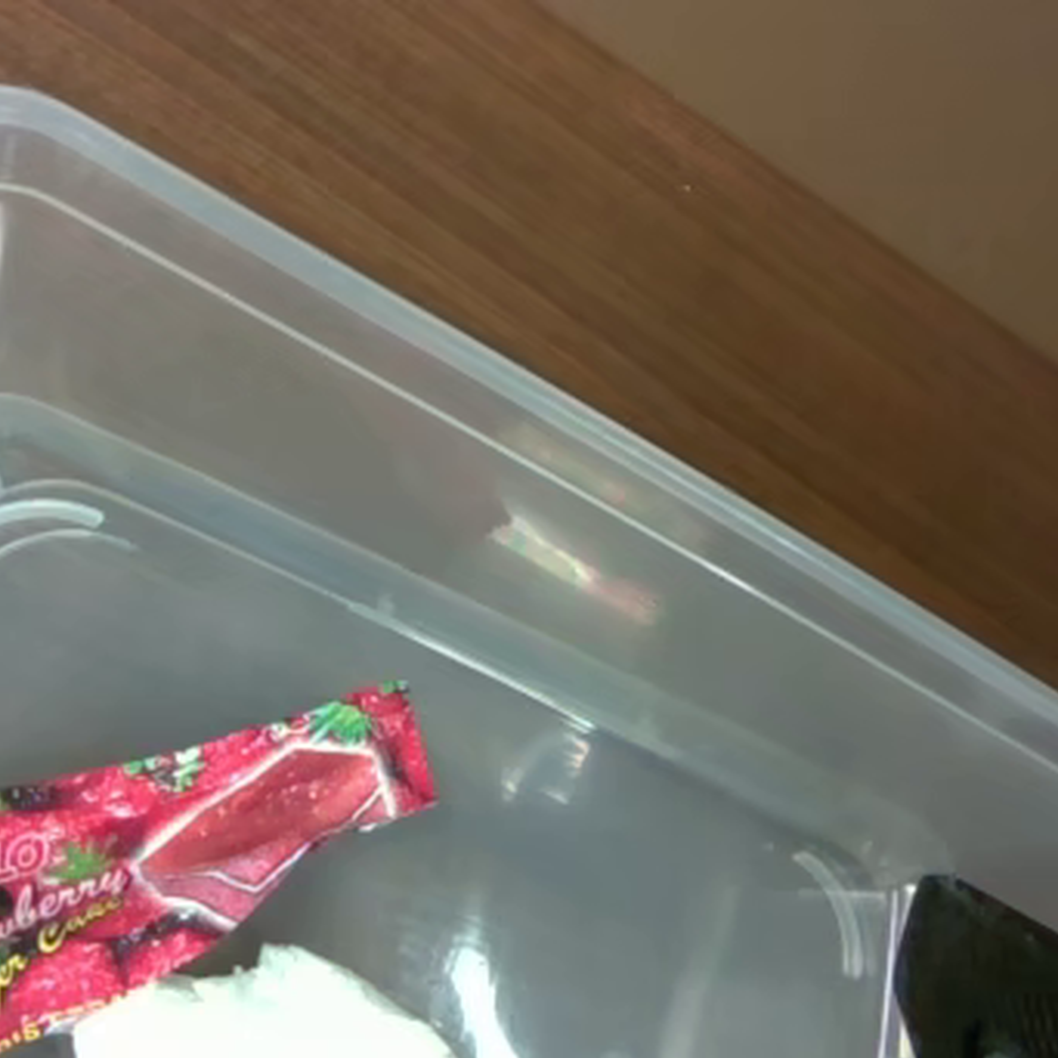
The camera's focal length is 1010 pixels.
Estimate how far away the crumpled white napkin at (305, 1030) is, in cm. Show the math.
True span ≈ 7.0 cm
Edge pixels: (72, 1030), (431, 1030)
Span in pixels = 431 - 72 = 359 px
Depth = focal length * true span / span in pixels = 1010 * 7.0 / 359 = 19.7 cm
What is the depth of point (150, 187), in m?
0.148
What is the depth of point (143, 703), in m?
0.226
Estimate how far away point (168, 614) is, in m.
0.234
